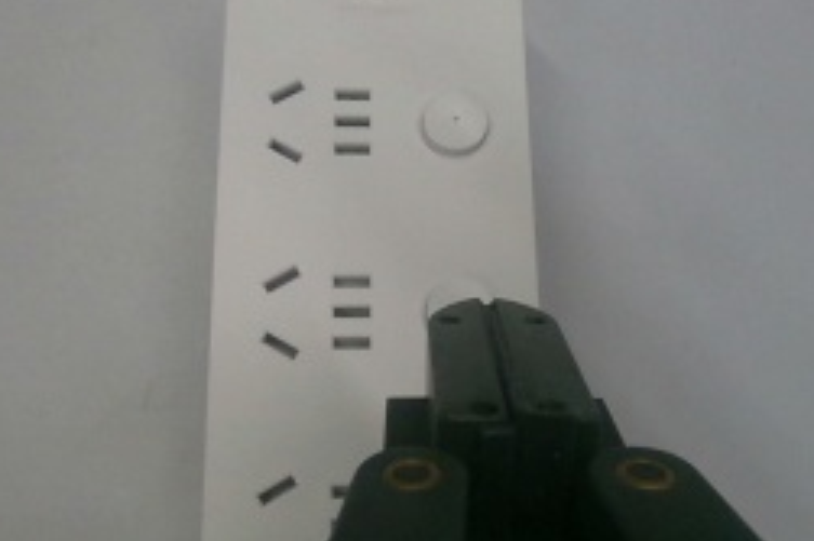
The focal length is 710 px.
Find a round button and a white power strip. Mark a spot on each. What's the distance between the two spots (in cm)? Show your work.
Round button: at (455, 115), depth ≈ 15.3 cm
White power strip: at (374, 225), depth ≈ 14.8 cm
Gap across the image ≈ 3.0 cm
Depth gap = 15.3 - 14.8 = 0.5 cm
Total distance = sqrt(gap across the image^2 + depth gap^2) = sqrt(3.0^2 + 0.5^2) = 3.0 cm
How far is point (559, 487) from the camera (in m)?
0.07
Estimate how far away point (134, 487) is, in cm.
16.3
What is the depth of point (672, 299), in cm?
18.2
